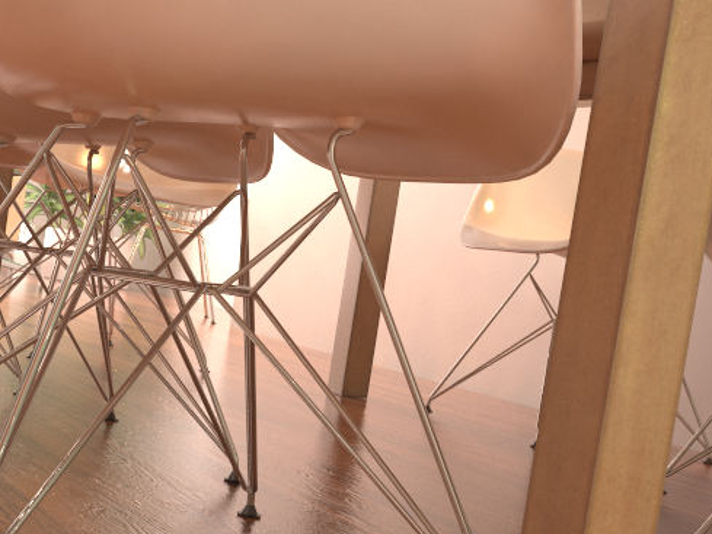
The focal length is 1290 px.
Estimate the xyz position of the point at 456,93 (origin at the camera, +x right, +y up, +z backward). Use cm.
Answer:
(8, 14, -109)

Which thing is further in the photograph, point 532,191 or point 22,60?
point 532,191

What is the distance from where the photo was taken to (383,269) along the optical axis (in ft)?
10.5

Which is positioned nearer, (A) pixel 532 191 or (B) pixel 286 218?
(A) pixel 532 191

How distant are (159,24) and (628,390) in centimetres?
45

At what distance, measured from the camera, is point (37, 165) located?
47.9 inches

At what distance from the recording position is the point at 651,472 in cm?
100

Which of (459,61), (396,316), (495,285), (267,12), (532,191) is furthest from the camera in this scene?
(396,316)

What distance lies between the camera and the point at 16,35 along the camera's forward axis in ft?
3.28

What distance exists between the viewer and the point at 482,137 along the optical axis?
114cm

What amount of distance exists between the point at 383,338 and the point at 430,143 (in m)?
3.31

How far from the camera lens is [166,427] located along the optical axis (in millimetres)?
2157

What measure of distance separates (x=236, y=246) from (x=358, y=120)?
20.3ft

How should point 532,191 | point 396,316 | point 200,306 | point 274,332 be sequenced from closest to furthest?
point 532,191 < point 396,316 < point 274,332 < point 200,306

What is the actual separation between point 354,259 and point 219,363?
62 centimetres

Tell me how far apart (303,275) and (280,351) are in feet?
2.06

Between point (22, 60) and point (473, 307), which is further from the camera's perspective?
point (473, 307)

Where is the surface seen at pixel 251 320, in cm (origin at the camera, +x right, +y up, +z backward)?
(-10, -5, -126)

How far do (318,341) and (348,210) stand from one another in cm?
378

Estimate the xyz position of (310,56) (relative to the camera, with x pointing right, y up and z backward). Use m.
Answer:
(-0.03, 0.16, -1.01)

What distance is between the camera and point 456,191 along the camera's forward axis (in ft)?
13.9

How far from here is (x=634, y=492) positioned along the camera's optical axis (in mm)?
997

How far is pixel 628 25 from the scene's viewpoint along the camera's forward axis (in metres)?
1.02
